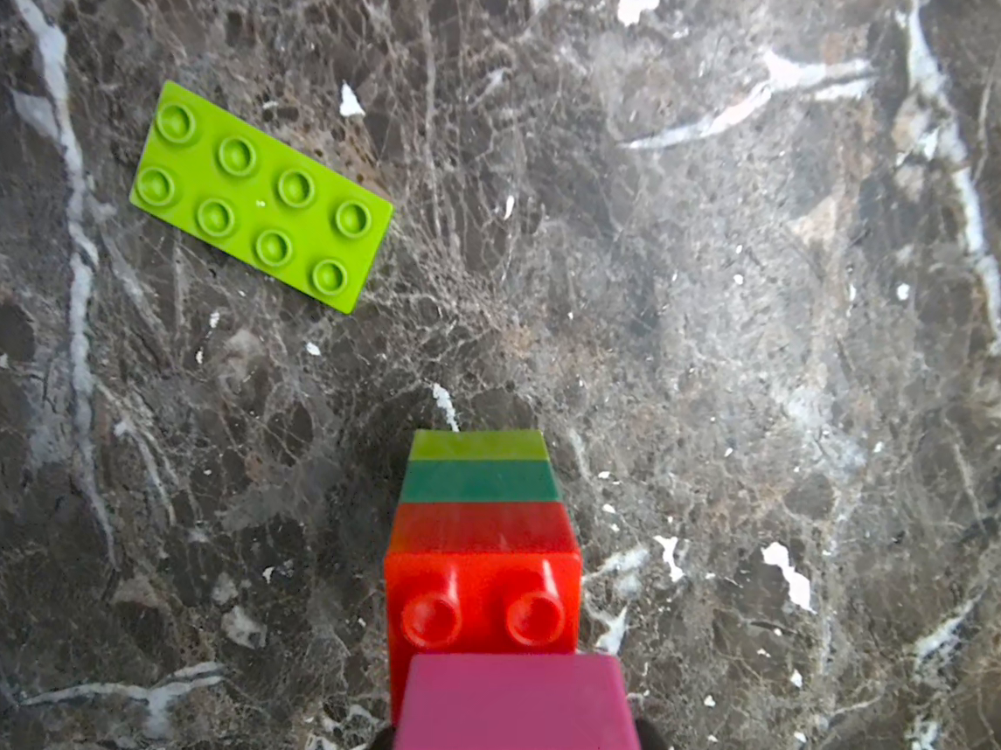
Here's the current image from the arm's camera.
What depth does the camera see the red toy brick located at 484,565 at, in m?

0.09 m.

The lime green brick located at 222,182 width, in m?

0.03 m.

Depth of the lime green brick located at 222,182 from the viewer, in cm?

16 cm.

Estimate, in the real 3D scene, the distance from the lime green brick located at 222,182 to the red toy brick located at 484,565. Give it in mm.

125 mm.

